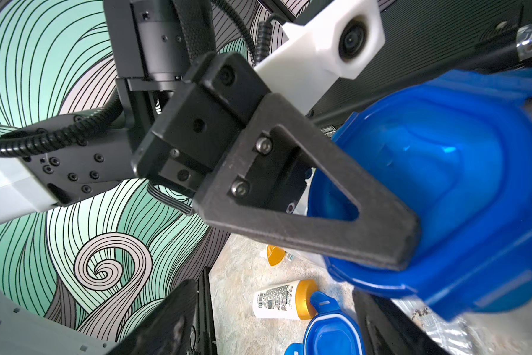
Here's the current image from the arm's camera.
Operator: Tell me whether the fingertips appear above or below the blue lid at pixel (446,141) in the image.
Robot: below
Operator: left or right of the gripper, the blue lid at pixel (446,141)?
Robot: right
